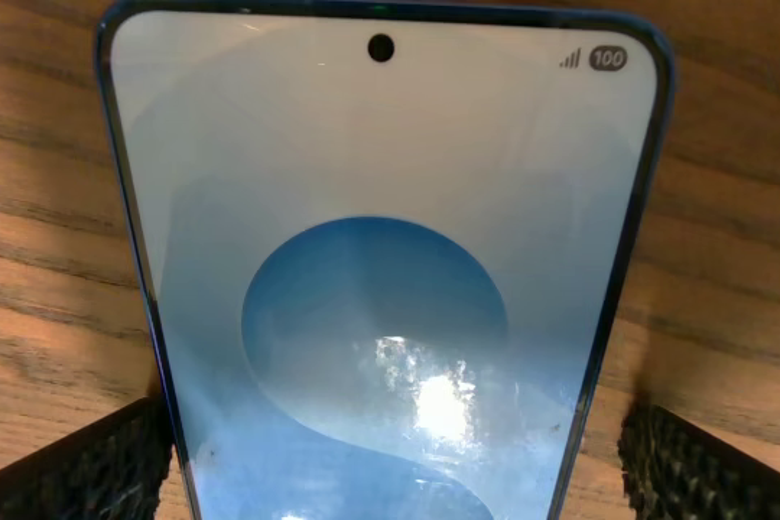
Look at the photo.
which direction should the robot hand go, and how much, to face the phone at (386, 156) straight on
left 0.1cm, then up 5.6cm
